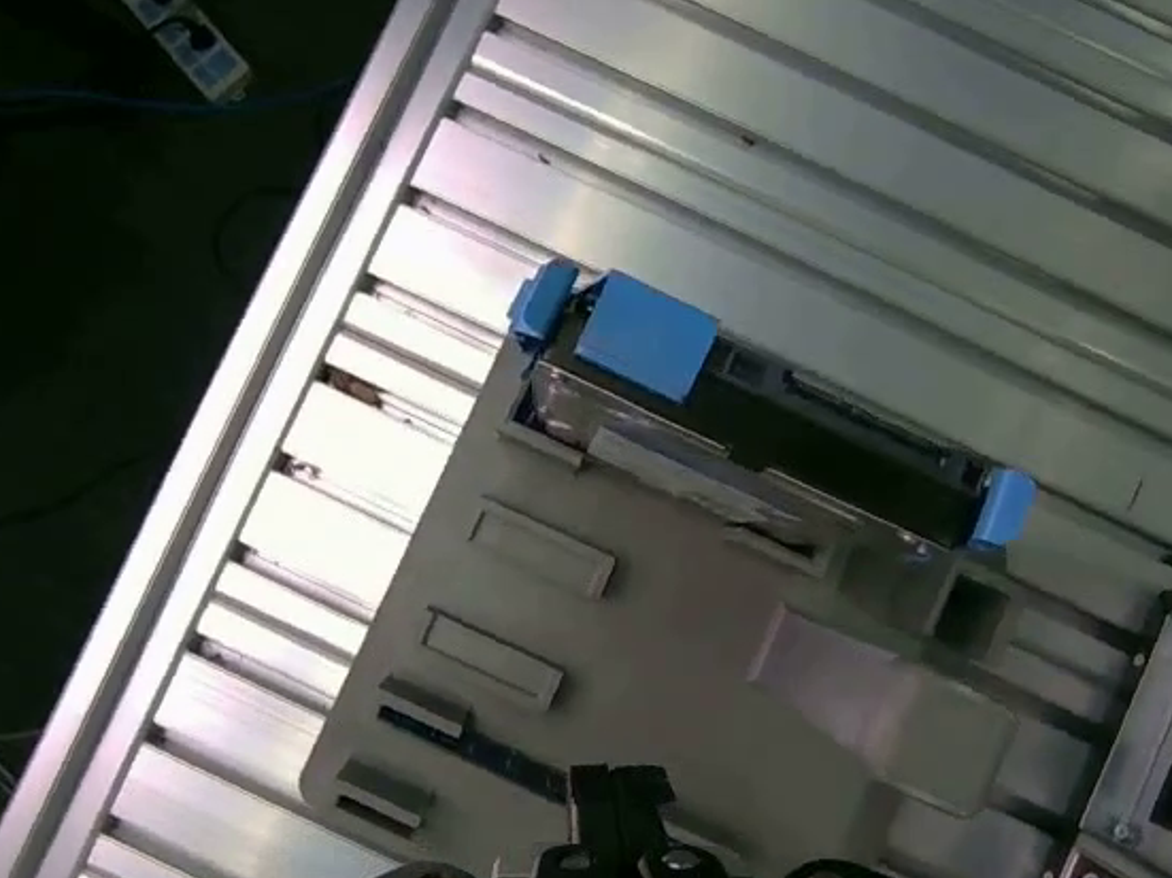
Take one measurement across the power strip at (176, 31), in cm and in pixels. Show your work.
Actual size ≈ 7.3 cm
Edge pixels: (160, 46), (200, 11)
Size in the image = √((200 - 160)² + (46 - 11)²) = 53 px
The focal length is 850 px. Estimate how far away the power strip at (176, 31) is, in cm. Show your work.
Distance = focal length × actual size / size in the image = 850 × 7.3 / 53 = 117.1 cm
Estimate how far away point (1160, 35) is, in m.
0.34
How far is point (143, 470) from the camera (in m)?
1.15
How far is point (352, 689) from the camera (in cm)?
32.7
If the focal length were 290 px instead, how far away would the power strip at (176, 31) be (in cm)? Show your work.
Distance = focal length × actual size / size in the image = 290 × 7.3 / 53 = 39.9 cm
